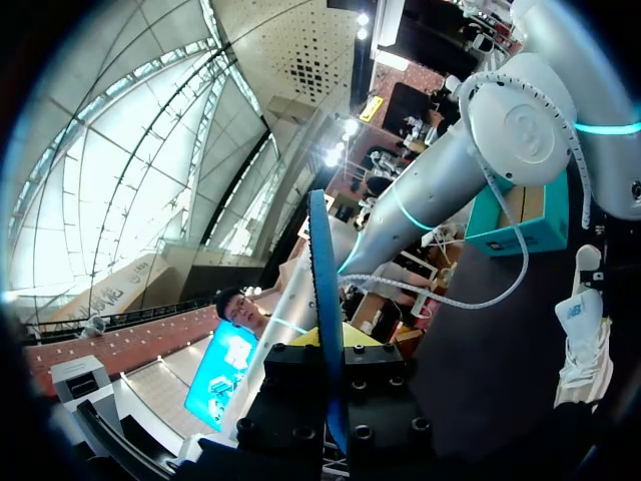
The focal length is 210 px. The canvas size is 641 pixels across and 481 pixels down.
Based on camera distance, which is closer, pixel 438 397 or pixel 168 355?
pixel 438 397

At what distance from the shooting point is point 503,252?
527 millimetres

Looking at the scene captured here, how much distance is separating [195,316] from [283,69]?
6.45 metres

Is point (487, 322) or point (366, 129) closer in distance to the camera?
point (487, 322)

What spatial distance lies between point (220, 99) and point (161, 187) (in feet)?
7.65

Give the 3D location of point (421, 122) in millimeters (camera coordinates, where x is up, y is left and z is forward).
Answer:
(3082, -2137, 4284)

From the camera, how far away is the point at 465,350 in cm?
52.7

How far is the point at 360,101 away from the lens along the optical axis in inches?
206.27

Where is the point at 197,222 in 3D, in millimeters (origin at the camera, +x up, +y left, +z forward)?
(602, 3495, 4529)

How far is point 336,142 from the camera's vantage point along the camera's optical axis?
6.05 m

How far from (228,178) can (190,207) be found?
4.503 feet

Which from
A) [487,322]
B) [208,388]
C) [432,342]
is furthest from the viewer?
[208,388]

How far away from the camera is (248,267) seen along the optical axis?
6.85 m

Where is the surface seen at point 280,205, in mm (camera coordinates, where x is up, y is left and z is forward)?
(1307, 1743, 6542)

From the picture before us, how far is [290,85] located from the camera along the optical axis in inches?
183.46

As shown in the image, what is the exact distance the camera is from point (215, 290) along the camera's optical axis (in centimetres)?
552.9

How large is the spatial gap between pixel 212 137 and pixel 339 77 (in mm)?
3637

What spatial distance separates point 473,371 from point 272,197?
6704 mm

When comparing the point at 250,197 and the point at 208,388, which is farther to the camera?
the point at 250,197

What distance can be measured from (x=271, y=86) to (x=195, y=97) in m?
2.40

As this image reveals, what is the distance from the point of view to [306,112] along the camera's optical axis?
5235mm

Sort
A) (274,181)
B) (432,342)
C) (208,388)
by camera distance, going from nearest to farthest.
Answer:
(432,342) < (208,388) < (274,181)

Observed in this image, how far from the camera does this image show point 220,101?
339.8cm
